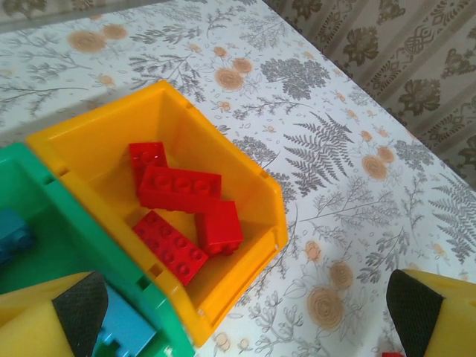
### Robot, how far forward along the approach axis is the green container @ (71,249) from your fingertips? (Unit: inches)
4.5 inches.

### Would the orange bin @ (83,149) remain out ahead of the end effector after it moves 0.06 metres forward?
Yes.

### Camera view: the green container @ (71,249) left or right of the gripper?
Left.

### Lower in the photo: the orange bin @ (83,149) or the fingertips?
The fingertips.

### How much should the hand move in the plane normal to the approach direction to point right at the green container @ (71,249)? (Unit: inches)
5.4 inches to the left / 3.2 inches down.

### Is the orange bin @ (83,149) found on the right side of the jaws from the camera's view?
No.

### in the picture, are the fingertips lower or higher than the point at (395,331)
Higher.

